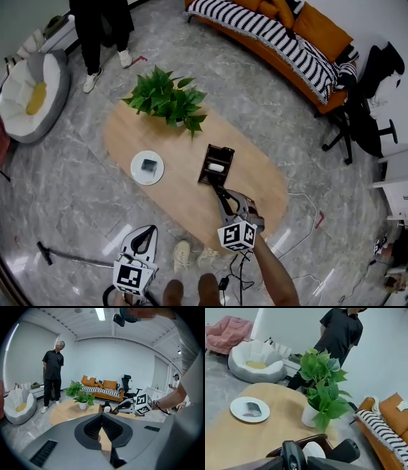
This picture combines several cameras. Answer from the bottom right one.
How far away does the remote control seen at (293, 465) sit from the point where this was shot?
9.1 cm
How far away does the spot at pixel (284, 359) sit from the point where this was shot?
219.0 cm
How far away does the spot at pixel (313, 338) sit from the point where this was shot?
219.6 cm
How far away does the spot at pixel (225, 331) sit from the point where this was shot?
172.9 cm
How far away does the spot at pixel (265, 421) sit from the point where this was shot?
38.4 cm
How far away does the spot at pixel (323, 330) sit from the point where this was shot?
132.4 cm
